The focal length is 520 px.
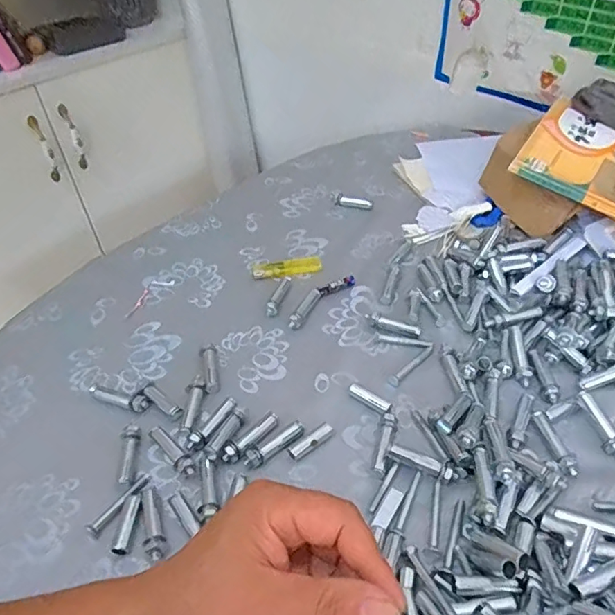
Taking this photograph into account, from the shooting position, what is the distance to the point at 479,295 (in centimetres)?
50.3

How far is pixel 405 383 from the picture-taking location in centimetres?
45.4

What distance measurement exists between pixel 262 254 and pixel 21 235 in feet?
2.433

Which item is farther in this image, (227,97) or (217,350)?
(227,97)

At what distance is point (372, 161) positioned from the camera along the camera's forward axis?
733mm

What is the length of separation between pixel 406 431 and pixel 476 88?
0.608 m

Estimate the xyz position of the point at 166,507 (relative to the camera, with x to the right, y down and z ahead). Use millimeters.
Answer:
(-104, 148, 381)

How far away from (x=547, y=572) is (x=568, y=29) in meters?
0.656

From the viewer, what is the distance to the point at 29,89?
975 millimetres

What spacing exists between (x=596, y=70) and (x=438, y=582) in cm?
65.9

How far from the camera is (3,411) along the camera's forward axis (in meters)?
0.457

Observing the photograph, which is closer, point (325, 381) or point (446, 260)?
point (325, 381)

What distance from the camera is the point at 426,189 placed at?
66.6cm

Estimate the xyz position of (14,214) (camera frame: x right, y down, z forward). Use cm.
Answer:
(-60.3, -19.1, 106.0)

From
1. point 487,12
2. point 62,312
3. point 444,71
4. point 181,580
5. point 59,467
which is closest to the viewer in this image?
point 181,580

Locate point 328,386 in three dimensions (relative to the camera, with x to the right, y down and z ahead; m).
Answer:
(0.019, 0.070, 0.455)

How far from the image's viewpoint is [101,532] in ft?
1.215

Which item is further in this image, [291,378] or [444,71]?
[444,71]

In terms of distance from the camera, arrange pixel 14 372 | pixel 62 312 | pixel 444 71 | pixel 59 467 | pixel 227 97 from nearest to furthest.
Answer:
pixel 59 467
pixel 14 372
pixel 62 312
pixel 444 71
pixel 227 97

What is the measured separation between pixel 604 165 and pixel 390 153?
0.278m

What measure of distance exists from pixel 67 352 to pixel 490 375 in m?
0.393

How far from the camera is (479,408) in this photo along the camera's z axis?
16.38 inches

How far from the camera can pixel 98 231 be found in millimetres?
1193
